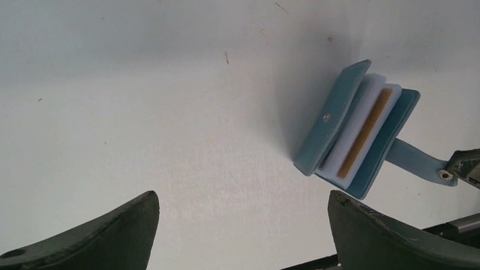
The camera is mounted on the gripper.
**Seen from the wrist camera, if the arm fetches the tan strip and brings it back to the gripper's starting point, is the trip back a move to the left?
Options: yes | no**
yes

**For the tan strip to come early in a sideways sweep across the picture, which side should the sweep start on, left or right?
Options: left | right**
right

